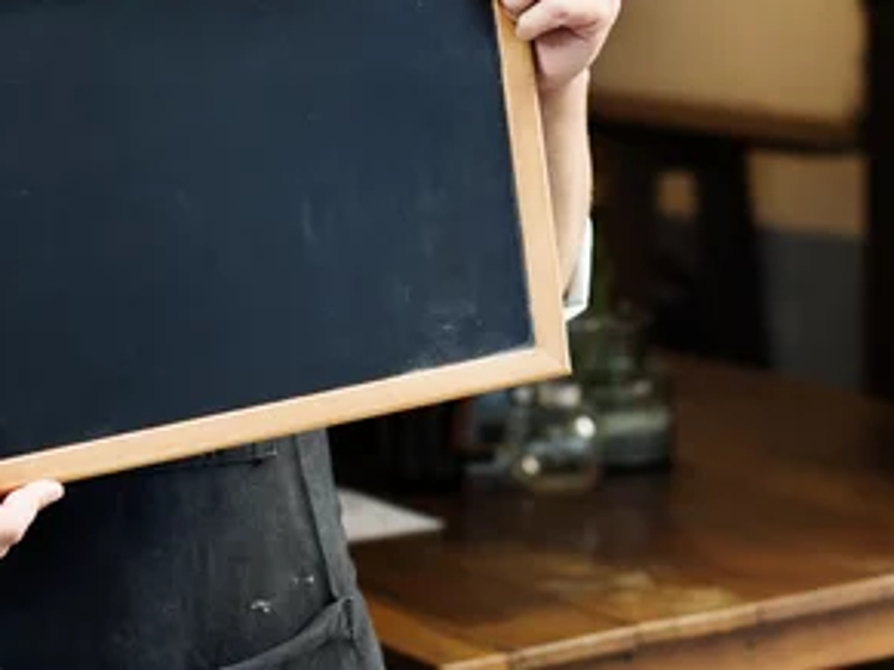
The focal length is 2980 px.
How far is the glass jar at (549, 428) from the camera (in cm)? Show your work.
Edge pixels: (550, 379), (550, 492)
Physical size ~ 12.4 cm
Size in pixels = 492 - 379 = 113 px
Depth = focal length * physical size / size in pixels = 2980 * 12.4 / 113 = 327.0 cm
